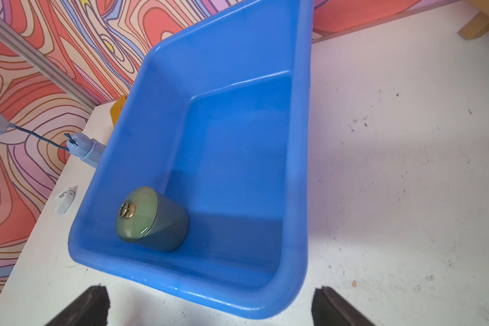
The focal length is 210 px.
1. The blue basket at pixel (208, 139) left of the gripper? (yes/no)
Yes.
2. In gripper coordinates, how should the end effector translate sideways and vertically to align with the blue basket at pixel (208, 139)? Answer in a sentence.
In gripper coordinates, pointing the fingers straight at the blue basket at pixel (208, 139) calls for a shift of 1.5 cm left and 4.0 cm down.
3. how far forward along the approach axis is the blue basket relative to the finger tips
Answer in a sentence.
The gripper's remaining advance to be level with the blue basket is 35.6 cm.
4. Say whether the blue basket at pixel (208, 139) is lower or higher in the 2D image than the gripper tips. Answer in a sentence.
In the 2D image, the blue basket at pixel (208, 139) appears higher than the gripper tips.
